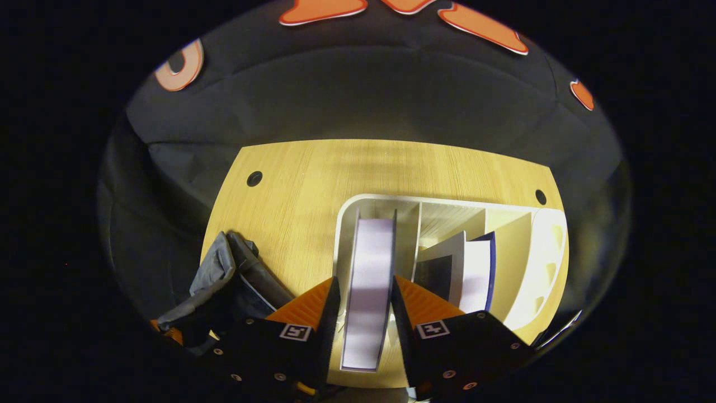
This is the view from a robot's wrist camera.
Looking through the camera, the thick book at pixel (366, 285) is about 13 centimetres away.
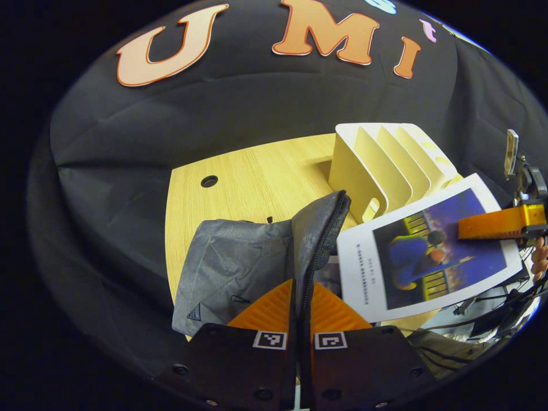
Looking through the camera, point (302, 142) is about 66 centimetres away.
